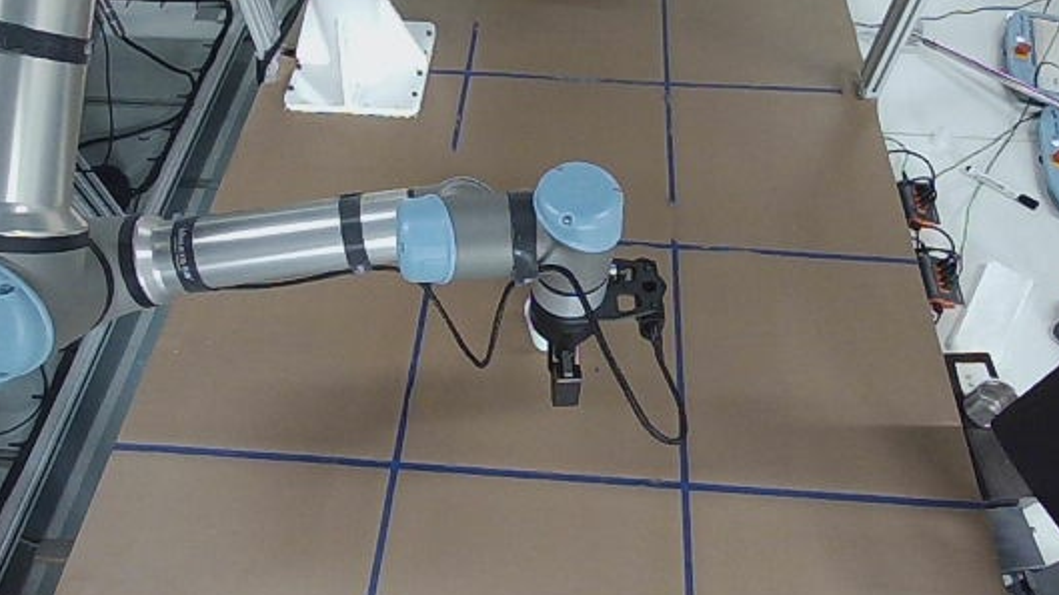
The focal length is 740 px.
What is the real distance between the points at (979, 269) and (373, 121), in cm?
114.6
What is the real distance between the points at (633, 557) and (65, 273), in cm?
72.5
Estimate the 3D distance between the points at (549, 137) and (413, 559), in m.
0.771
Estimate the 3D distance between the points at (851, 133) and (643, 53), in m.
0.439
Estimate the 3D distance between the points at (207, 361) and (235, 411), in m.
0.101
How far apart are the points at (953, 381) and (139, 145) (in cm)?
232.7
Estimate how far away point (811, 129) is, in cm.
140.3
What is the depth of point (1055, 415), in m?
0.882
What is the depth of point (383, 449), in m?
1.037
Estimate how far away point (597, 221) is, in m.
0.598
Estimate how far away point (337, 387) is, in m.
1.094
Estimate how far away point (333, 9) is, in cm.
130.7
